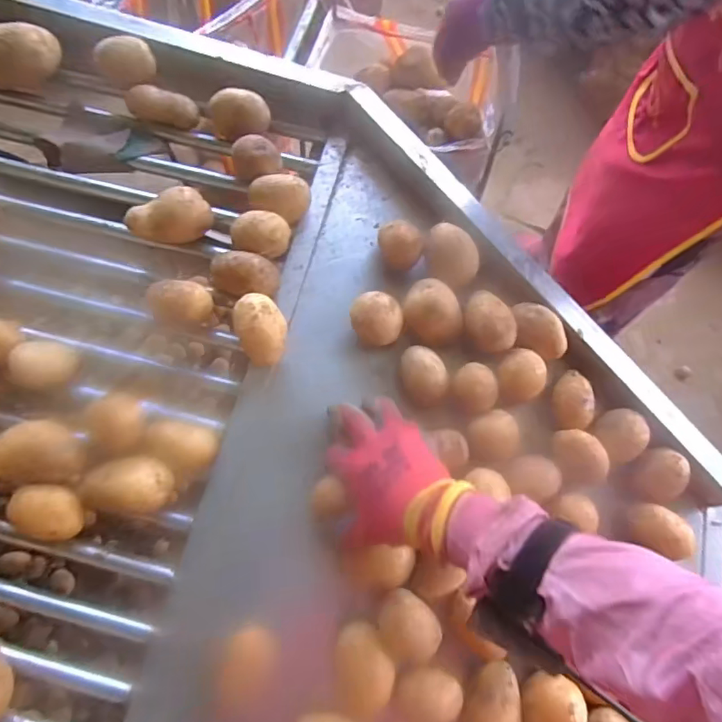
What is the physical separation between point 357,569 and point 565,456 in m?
0.225

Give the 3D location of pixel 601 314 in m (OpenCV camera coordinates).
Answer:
(0.435, -0.084, 0.914)

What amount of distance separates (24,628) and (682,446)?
33.97 inches

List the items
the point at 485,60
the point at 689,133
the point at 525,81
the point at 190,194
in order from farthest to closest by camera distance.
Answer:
the point at 525,81 > the point at 485,60 > the point at 689,133 > the point at 190,194

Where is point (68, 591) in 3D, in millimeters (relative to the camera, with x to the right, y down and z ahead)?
(-403, 318, 699)

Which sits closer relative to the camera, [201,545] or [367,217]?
[201,545]

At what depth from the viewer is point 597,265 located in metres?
0.837

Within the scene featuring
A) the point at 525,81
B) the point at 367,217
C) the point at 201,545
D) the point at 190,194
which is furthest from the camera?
the point at 525,81

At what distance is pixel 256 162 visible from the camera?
557mm

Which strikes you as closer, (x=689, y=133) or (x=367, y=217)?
(x=367, y=217)

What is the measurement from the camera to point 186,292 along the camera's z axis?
0.488 metres

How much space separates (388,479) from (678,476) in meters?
0.295

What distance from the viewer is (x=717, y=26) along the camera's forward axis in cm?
58.2

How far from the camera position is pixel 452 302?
521 mm

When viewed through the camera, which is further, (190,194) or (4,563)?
(4,563)

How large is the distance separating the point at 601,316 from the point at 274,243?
65.5cm

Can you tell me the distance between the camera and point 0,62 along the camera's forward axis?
1.847 feet

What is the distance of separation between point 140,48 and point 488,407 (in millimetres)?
553

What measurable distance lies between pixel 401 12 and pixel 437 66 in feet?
4.149

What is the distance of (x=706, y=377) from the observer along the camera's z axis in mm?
1317

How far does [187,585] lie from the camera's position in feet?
1.508

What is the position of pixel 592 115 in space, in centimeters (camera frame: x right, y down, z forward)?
(71.4, -75.9, 156.7)

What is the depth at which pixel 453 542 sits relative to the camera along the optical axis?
0.363 metres
